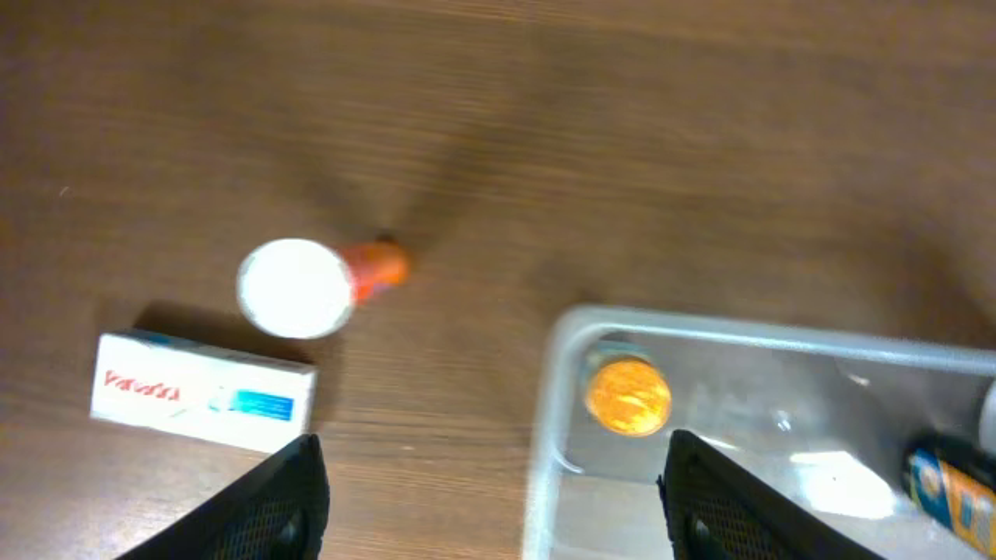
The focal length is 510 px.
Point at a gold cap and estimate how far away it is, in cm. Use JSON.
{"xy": [629, 394], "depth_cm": 25.5}
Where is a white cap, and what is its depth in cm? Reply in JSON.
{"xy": [296, 288], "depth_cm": 17.4}
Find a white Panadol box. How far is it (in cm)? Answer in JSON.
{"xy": [203, 394], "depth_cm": 28.8}
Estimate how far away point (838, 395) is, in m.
0.311
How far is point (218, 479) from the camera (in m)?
0.323
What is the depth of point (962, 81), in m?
0.294
